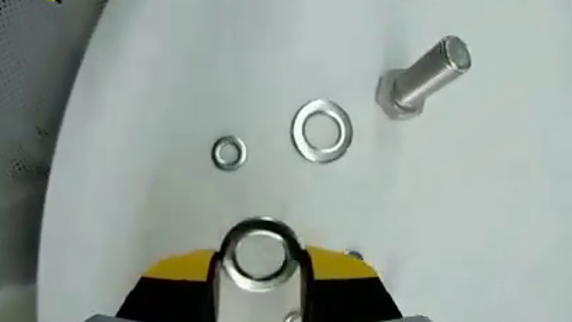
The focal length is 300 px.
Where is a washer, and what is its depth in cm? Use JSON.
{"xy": [311, 152], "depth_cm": 16.5}
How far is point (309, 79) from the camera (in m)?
0.18
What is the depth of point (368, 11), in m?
0.19
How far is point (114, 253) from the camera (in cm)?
15.2
